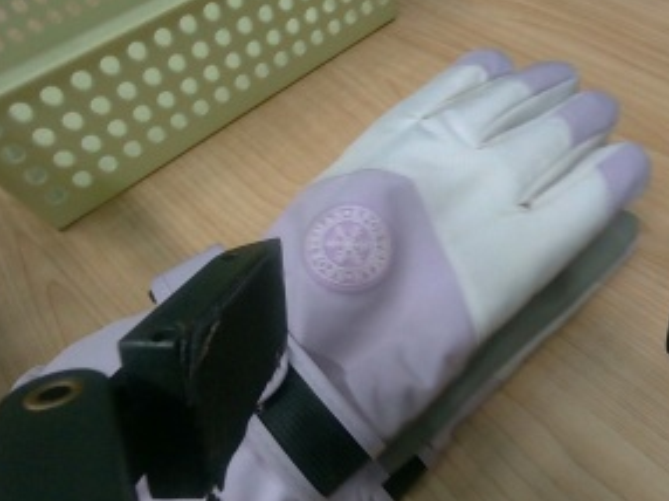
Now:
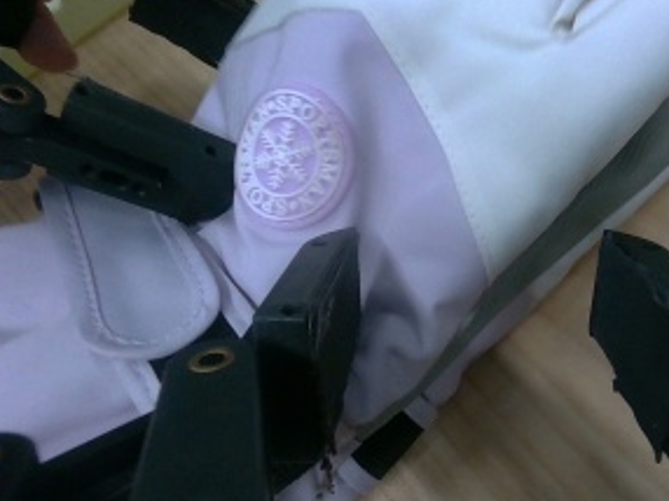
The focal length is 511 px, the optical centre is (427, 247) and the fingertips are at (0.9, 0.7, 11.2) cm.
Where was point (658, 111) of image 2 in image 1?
[578, 257]
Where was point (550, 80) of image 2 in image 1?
[516, 232]
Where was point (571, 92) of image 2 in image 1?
[528, 239]
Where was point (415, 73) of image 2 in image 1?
[438, 219]
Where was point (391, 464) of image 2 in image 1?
[401, 496]
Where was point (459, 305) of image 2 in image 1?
[457, 358]
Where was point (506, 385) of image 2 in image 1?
[479, 441]
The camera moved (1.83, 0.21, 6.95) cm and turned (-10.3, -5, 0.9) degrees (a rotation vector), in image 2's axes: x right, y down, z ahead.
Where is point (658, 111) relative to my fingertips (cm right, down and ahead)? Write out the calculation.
In image 1: (578, 257)
Lens distortion: small
Without the rotation = (578, 257) rotated by (10.3, 5, -0.9) degrees = (630, 160)
Parallax in y = 160 - 111 = 49 px
Pixels from centre = 160 - 247 = -87 px
Depth = (focal length * move down - pixels from centre * move ahead) / parallax = (511 * 0.21 - (-87) * 6.95) / 49 = (107.31 - (-604.65)) / 49 = 711.96 / 49 = 14.5 cm
Right of the camera = (x - centre x) * depth / focal length = (658 - 427) * 14.5 / 511 = 6.6 cm
Down from the camera = (y - centre y) * depth / focal length = (111 - 247) * 14.5 / 511 = -3.9 cm
Offset = (right, down, depth) - fingertips = (6.6, -3.9, 14.5) - (0.9, 0.7, 11.2) = (5.7, -4.6, 3.3) cm
Would closing now pinch that exact spot? no
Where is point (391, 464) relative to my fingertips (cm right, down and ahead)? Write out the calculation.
In image 1: (401, 496)
Lens distortion: small
Without the rotation = (401, 496) rotated by (10.3, 5, -0.9) degrees = (449, 390)
Parallax in y = 390 - 464 = -74 px
Pixels from centre = 390 - 247 = 143 px
Depth = (focal length * move down - pixels from centre * move ahead) / parallax = (511 * 0.21 - 143 * 6.95) / (-74) = (107.31 - 993.85) / (-74) = -886.54 / (-74) = 12.0 cm
Right of the camera = (x - centre x) * depth / focal length = (391 - 427) * 12.0 / 511 = -0.8 cm
Down from the camera = (y - centre y) * depth / focal length = (464 - 247) * 12.0 / 511 = 5.1 cm
Offset = (right, down, depth) - fingertips = (-0.8, 5.1, 12.0) - (0.9, 0.7, 11.2) = (-1.7, 4.4, 0.8) cm
Would closing now pinch that exact spot? no
